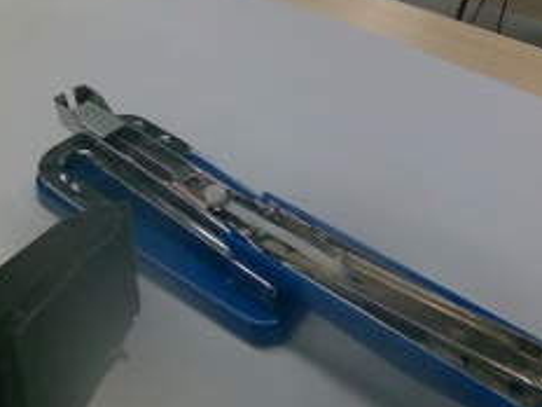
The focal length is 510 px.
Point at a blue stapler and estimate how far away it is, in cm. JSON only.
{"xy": [248, 258], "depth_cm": 17.3}
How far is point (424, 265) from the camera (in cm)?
20.5
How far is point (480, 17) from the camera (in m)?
1.360
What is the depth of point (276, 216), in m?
0.178
